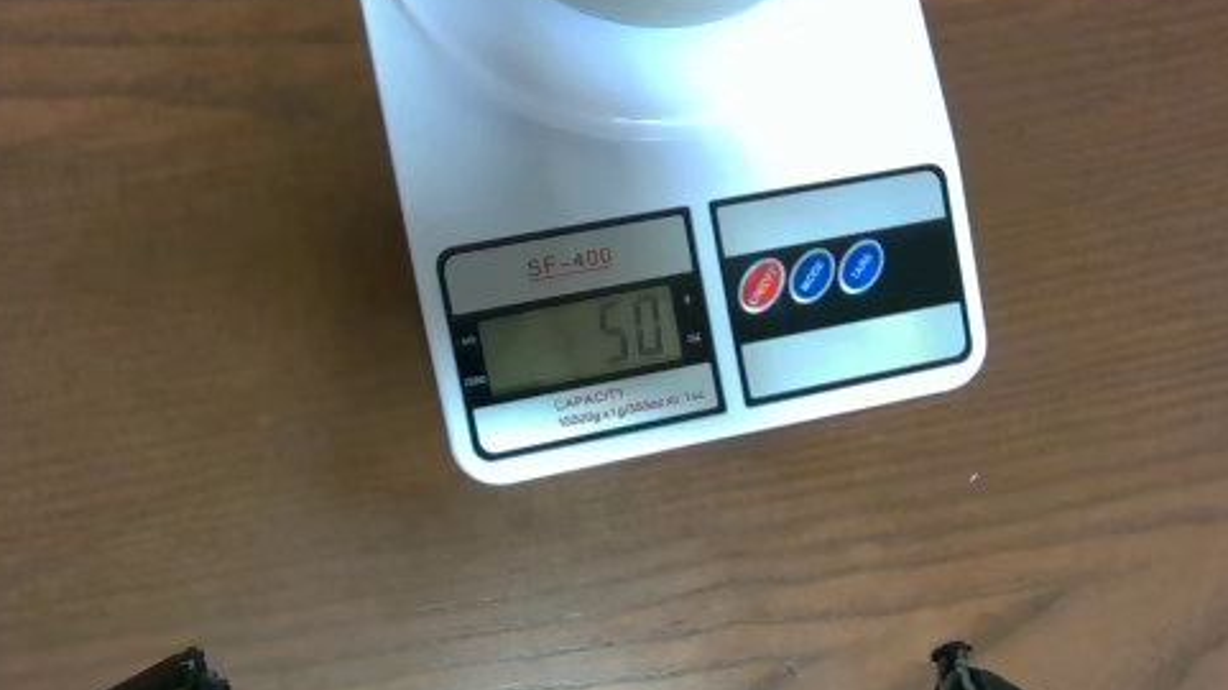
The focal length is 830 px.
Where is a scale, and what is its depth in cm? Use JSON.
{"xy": [685, 195], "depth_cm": 21.8}
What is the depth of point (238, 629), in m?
0.218
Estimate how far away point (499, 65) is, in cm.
20.8
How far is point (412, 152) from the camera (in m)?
0.210
